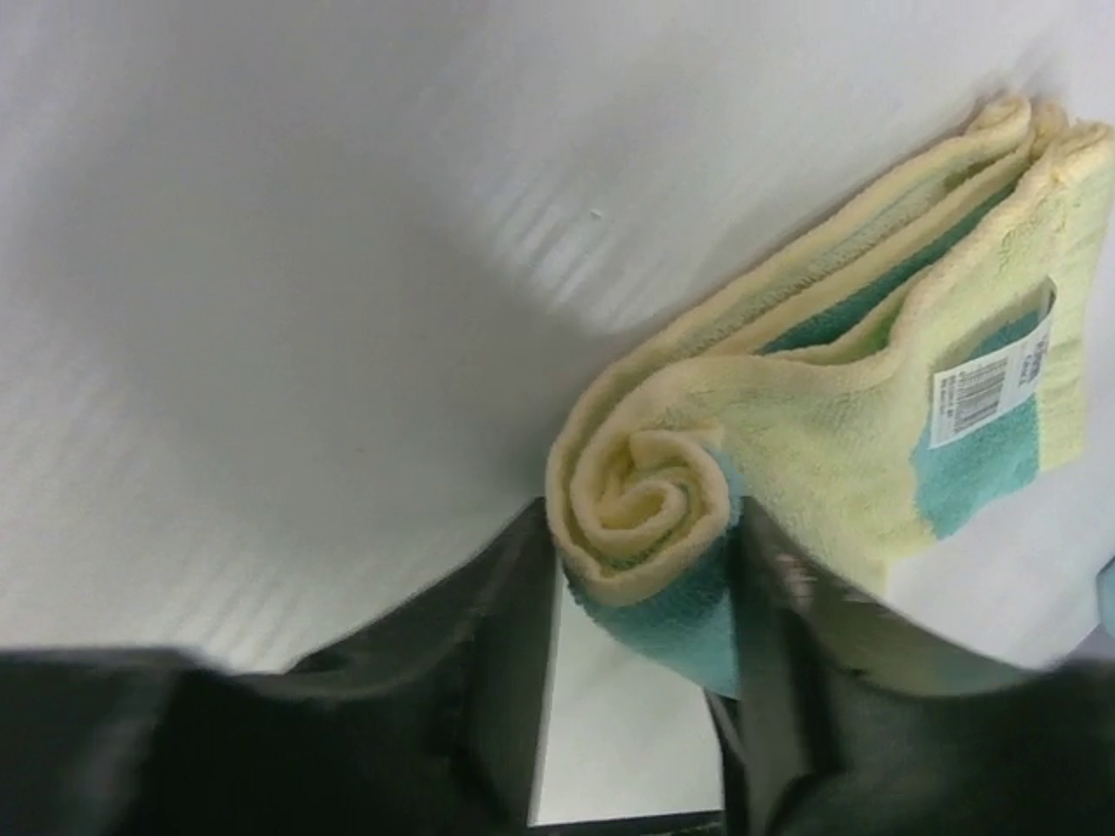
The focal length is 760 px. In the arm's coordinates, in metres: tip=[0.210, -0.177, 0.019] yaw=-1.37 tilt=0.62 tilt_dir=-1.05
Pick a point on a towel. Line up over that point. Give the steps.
Towel: pixel (776, 401)
Going straight down, the gripper lands at: (641, 514)
Offset right in the image ≈ 0.030 m
Offset up in the image ≈ 0.017 m
Image right, in the arm's axes = (cos(yaw), sin(yaw)) = (cos(-1.37), sin(-1.37)) = (0.199, -0.980)
Image up, in the arm's axes = (-sin(yaw), cos(yaw)) = (0.980, 0.199)
Move = offset right × image right + offset up × image up = 0.030 × (0.199, -0.980) + 0.017 × (0.980, 0.199) = (0.023, -0.026) m
New position = tip + move = (0.210, -0.177) + (0.023, -0.026) = (0.233, -0.203) m
Length of the move = √(0.023² + (-0.026)²) = 0.035 m
Lined up to begin with (within 0.02 m)? 0.035 ≥ 0.02, so no
